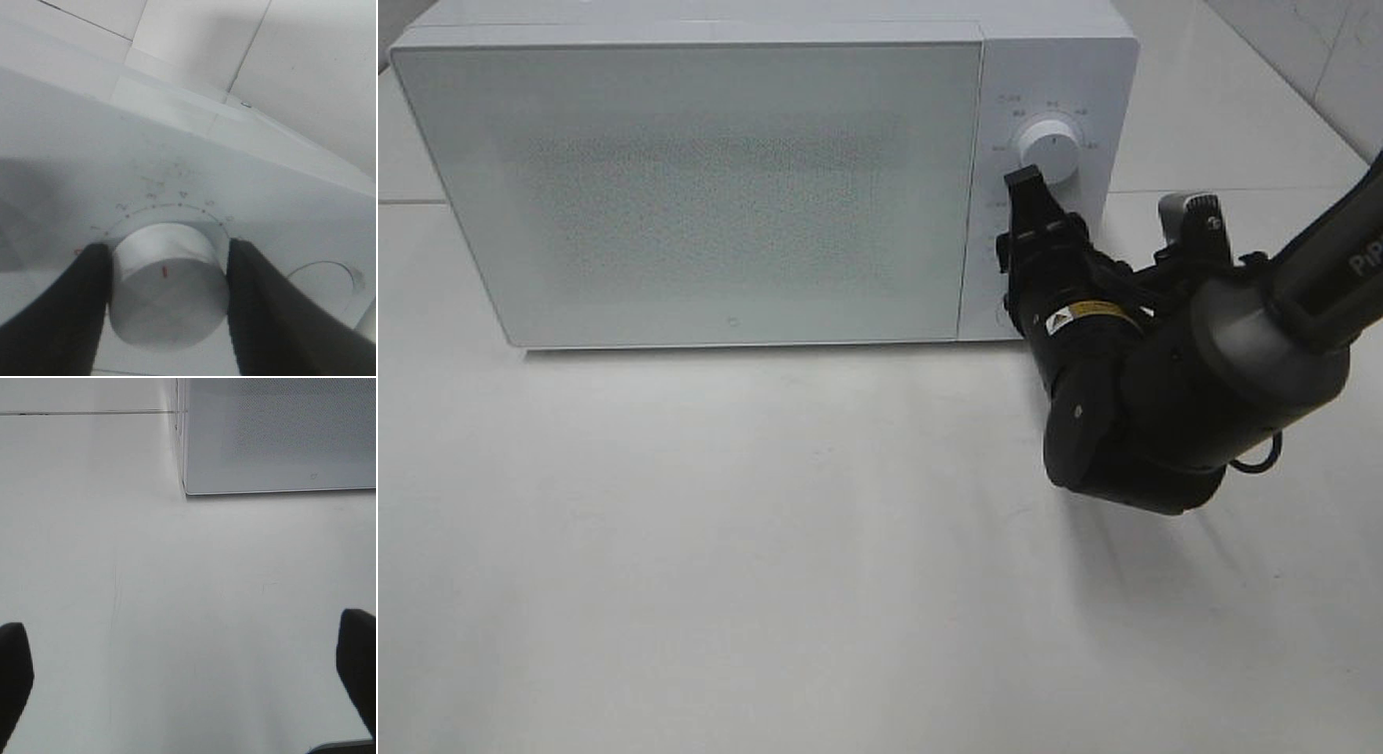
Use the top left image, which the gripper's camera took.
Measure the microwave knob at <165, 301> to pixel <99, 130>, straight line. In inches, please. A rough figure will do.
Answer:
2 in
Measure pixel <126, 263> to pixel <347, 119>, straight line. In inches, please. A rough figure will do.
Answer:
7 in
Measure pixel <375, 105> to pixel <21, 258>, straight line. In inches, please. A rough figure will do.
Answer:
8 in
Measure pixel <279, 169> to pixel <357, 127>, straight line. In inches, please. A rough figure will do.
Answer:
5 in
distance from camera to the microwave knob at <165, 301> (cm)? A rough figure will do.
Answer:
11 cm
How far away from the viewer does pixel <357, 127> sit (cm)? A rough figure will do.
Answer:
22 cm
